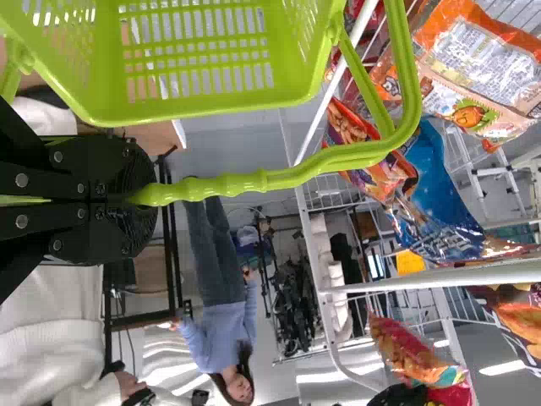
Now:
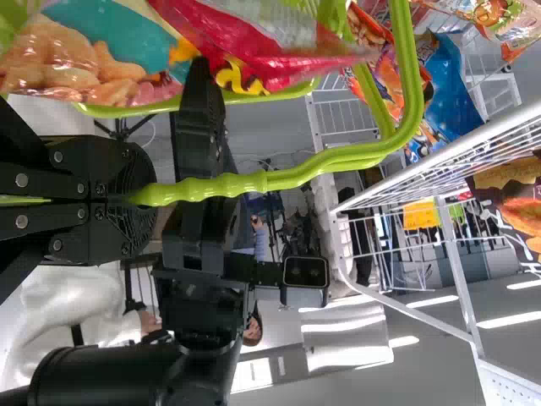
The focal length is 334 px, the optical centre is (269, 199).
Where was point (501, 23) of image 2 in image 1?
[480, 126]
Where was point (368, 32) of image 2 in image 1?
[349, 125]
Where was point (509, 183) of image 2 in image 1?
[503, 287]
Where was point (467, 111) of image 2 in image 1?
[454, 202]
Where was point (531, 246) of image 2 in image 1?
[532, 352]
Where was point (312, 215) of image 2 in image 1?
[304, 262]
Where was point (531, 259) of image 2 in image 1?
[534, 364]
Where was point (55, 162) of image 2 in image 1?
on the gripper
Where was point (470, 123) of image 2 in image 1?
[457, 214]
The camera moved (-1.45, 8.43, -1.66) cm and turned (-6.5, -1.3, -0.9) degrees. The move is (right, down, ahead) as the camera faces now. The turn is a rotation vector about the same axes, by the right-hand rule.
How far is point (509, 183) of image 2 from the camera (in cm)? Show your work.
In image 1: (503, 287)
Lens distortion: small
With the camera's turn undone = (503, 287) rotated by (6.5, 1.3, 0.9) degrees = (508, 252)
Shift in y = 252 - 183 = 69 px
Pixels from centre = 252 - 199 = 53 px
Depth = (focal length * move down - pixels from centre * move ahead) / shift = (334 * 8.43 - 53 * (-1.66)) / 69 = (2815.62 - (-87.98)) / 69 = 2903.6 / 69 = 42.1 cm
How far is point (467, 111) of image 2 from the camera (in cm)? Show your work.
In image 1: (454, 202)
Lens distortion: small
With the camera's turn undone = (454, 202) rotated by (6.5, 1.3, 0.9) degrees = (465, 167)
Shift in y = 167 - 111 = 56 px
Pixels from centre = 167 - 199 = -32 px
Depth = (focal length * move down - pixels from centre * move ahead) / shift = (334 * 8.43 - (-32) * (-1.66)) / 56 = (2815.62 - 53.12) / 56 = 2762.5 / 56 = 49.3 cm
